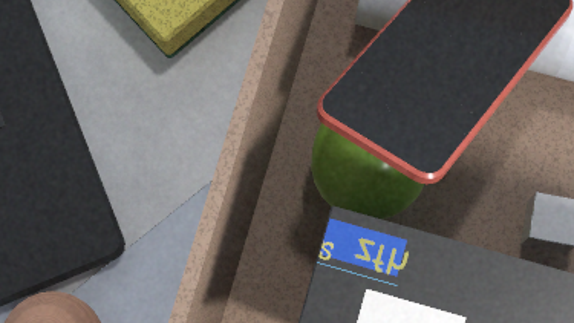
Point <453, 66> is how far from the camera, in inches? Roughly is fine. Use a full sentence. Answer: Point <453, 66> sits 24 inches from the camera.
Depth to point <265, 274>, please. In inches, please. Roughly is fine. Use a full sentence. Answer: Seen from the camera, point <265, 274> lies at a depth of 27 inches.
How far does the camera sit from point <466, 152>, in inches? Roughly is fine. Use a full sentence. Answer: The depth at point <466, 152> is 27 inches.
Measure the straight-line distance from point <155, 271> to point <466, 152>. In inches, please. Roughly is fine. Use a full sentence. Answer: Point <155, 271> and point <466, 152> are 7 inches apart.
